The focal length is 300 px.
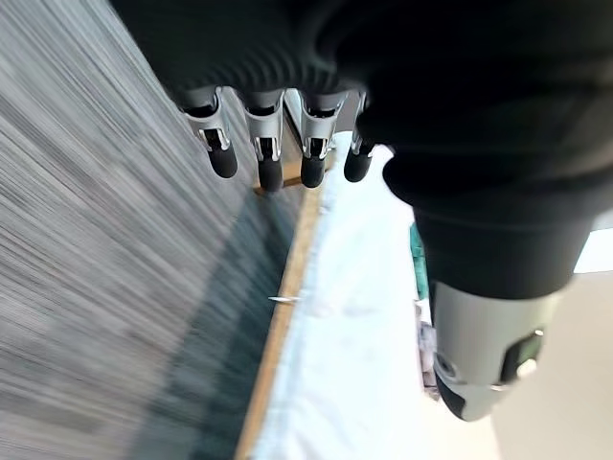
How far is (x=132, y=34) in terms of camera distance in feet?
0.233

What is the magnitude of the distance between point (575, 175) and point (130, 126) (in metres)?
0.843

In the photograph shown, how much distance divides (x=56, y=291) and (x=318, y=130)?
615 mm

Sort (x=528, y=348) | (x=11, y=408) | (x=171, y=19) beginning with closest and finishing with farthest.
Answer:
(x=171, y=19), (x=528, y=348), (x=11, y=408)

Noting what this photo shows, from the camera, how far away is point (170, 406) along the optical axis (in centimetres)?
70.2

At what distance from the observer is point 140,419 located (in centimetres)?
63.6

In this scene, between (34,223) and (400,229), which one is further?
(400,229)

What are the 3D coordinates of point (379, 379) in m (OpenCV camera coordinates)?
(0.120, 0.239, 0.540)

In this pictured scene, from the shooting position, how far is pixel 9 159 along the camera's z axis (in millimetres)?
489

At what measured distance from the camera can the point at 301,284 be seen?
761 mm

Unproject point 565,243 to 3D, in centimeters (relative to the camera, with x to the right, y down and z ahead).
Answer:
(6.1, -0.1, 7.2)

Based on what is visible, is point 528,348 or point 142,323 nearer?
point 528,348

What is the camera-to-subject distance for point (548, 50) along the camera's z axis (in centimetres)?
4.7

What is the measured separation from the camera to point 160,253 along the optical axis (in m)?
0.731

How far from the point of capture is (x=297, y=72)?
0.252 feet

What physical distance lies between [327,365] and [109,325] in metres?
0.443

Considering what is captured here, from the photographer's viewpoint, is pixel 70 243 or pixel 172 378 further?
pixel 172 378

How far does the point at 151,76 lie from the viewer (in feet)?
2.531

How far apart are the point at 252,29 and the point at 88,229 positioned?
67.9cm

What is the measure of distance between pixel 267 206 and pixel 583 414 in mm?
1509

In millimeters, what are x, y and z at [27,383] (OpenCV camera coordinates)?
(-458, 220, 475)

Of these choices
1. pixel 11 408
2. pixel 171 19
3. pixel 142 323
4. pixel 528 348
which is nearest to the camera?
pixel 171 19

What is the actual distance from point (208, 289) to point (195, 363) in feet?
0.644
